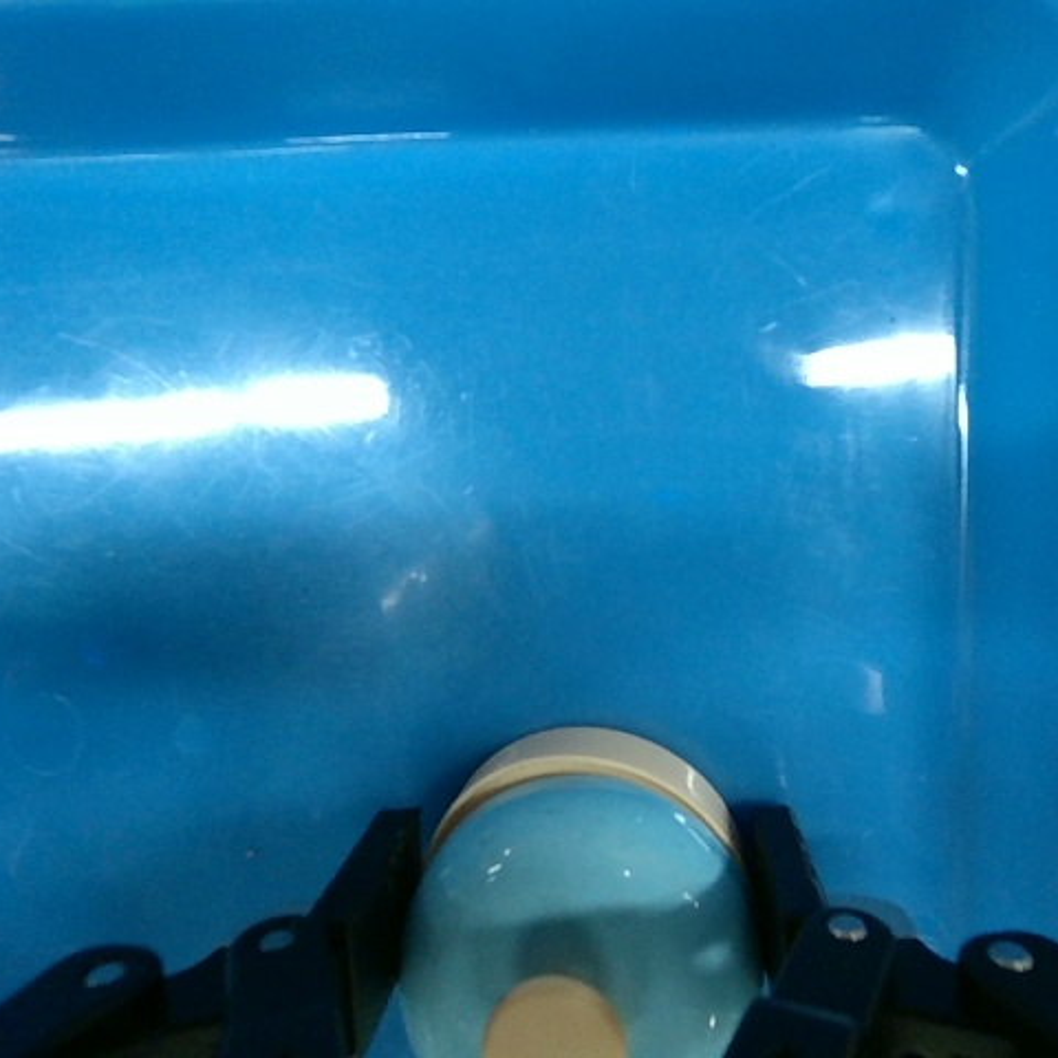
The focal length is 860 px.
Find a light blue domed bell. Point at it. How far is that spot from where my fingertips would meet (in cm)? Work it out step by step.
Where the fingertips would meet: pixel (583, 843), depth ≈ 16.4 cm
Light blue domed bell: pixel (587, 904), depth ≈ 12.5 cm
Ahead = object depth - fingertip depth = 12.5 - 16.4 = -3.9 cm
Right of the fingertips ≈ 0.3 cm
Down from the fingertips ≈ -0.5 cm
Total distance = √(ahead² + right² + down²) = √((-3.9)² + 0.3² + (-0.5)²) = 3.9 cm
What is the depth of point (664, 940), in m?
0.125
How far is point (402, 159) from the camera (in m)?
0.149
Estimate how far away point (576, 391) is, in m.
0.150
